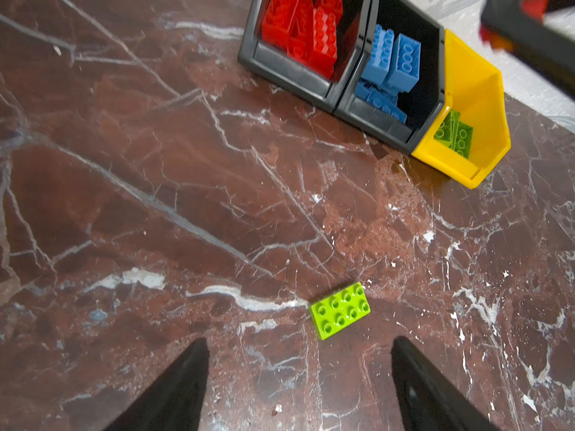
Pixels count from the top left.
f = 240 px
> Can you estimate how far the surface at [297, 54] is from the surface at [373, 128]? Answer in a sentence.
In the real scene, the surface at [373, 128] and the surface at [297, 54] are separated by 12.8 cm, point to point.
> From the viewpoint of this shot, is the surface at [383, 295] under 50 cm away?
Yep.
> distance camera the surface at [402, 211]
Answer in a sentence.
The camera is separated from the surface at [402, 211] by 32.1 cm.
> What's the z-distance of the surface at [373, 128] from the camera? Answer in a sentence.
As far as I can tell, the surface at [373, 128] is 29.7 cm from the camera.
> I need to know: is the surface at [297, 54] nearer the camera than the surface at [64, 82] is?
Nope.
> How far is the surface at [302, 283] from me, looking through this camera? Answer in a sentence.
The distance between the lens and the surface at [302, 283] is 25.0 cm.
